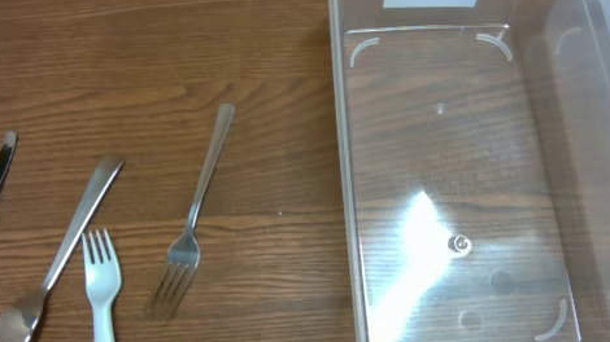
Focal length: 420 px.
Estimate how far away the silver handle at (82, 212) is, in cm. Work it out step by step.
Actual span ≈ 11.0 cm
Endpoints: (43, 282), (115, 155)
Span in pixels = sqrt((115 - 43)^2 + (282 - 155)^2) = 146 px
Depth = focal length * actual span / span in pixels = 420 * 11.0 / 146 = 31.6 cm
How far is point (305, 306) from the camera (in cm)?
31.0
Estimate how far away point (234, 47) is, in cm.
37.4
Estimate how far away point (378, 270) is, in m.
0.319
